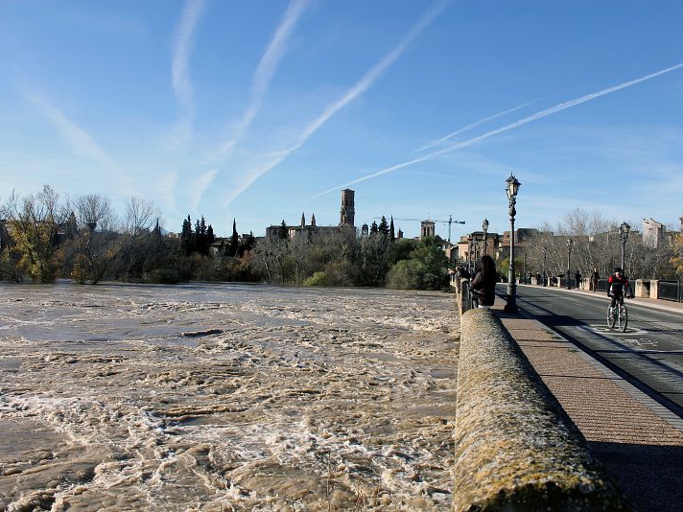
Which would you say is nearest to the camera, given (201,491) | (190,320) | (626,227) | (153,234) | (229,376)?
(201,491)

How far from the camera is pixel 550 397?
3.85 metres

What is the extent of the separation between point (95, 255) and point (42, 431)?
56984mm

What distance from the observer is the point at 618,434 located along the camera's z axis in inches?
239

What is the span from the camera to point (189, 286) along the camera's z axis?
62.3 metres

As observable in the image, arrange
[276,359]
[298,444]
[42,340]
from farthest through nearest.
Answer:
1. [42,340]
2. [276,359]
3. [298,444]

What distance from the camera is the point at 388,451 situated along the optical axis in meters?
7.09

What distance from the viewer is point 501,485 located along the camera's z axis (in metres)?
2.43

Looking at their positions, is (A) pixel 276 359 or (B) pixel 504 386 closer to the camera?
(B) pixel 504 386

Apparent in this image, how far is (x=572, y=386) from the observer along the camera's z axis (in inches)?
327

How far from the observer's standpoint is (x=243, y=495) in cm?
581

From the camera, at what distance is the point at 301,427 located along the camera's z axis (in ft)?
26.7

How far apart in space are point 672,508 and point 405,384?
692cm

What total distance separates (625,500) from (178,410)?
777 cm

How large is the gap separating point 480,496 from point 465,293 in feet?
56.0

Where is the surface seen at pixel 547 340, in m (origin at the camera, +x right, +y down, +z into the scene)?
(4.70, 1.94, 13.59)

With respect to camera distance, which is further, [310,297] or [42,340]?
[310,297]

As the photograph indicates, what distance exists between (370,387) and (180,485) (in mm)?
5153

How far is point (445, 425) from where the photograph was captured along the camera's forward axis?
8.15 meters

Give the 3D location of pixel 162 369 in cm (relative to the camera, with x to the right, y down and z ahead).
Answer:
(-375, 238, 1234)

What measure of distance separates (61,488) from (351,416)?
4.06m

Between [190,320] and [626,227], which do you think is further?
[626,227]

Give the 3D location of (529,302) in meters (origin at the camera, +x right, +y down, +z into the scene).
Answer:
(10.26, 2.54, 32.37)
